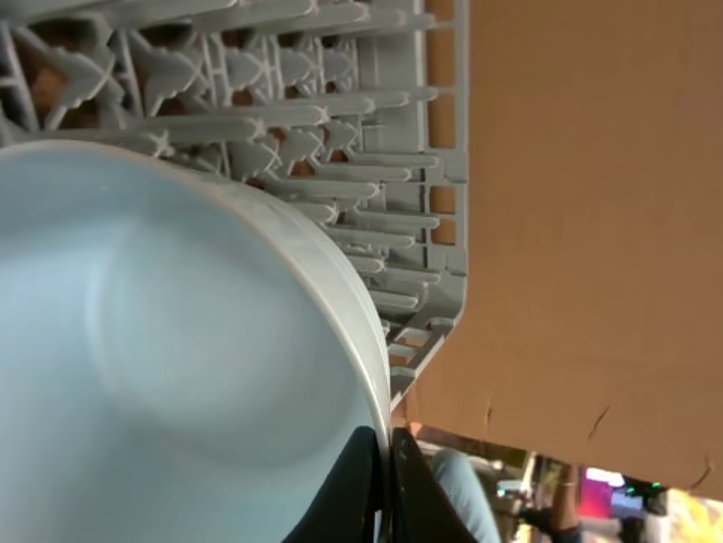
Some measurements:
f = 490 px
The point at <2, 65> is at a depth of 7.7 in.
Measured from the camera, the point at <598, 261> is 18.3 in away.
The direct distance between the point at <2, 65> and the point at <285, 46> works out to 6.9 in.
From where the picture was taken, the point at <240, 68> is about 11.4 in away.
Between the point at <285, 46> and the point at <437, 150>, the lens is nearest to the point at <285, 46>.
